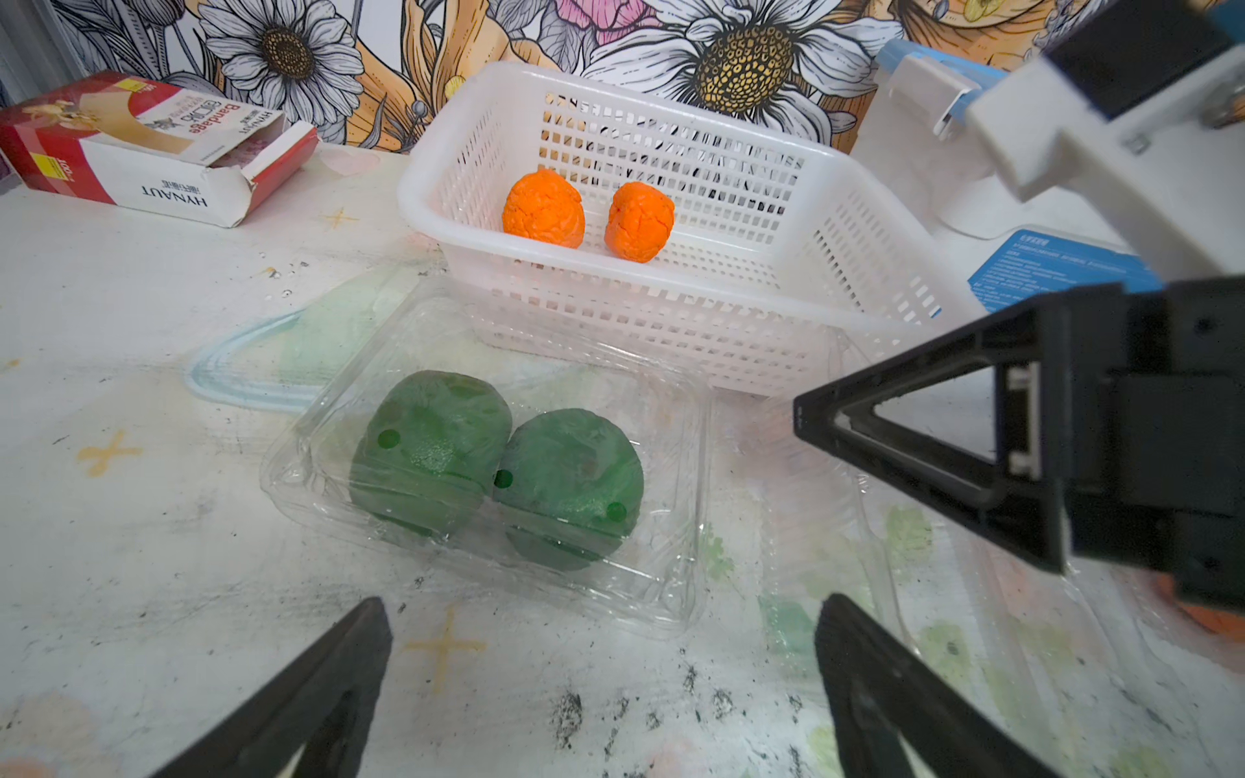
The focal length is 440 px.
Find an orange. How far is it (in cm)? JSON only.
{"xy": [542, 214], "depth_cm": 33.2}
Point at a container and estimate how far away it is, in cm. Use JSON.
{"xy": [637, 576], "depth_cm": 22.2}
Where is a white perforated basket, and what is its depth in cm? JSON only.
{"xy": [797, 252], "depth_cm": 43.7}
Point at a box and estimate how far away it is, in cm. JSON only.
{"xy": [127, 141], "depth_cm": 30.0}
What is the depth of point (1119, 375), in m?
0.105
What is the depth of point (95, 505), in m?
0.192
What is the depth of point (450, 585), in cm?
20.2
